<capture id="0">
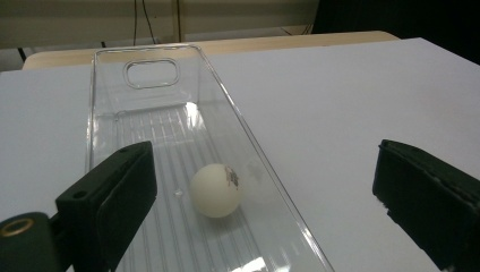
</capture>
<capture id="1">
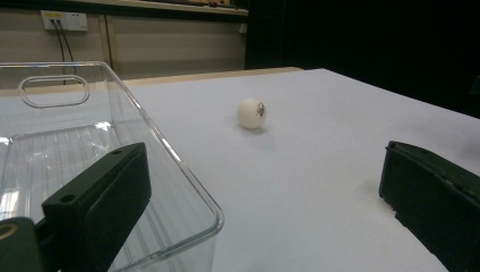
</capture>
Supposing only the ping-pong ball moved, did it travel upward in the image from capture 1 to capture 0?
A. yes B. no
B
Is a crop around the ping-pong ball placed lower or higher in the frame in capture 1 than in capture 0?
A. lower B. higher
B
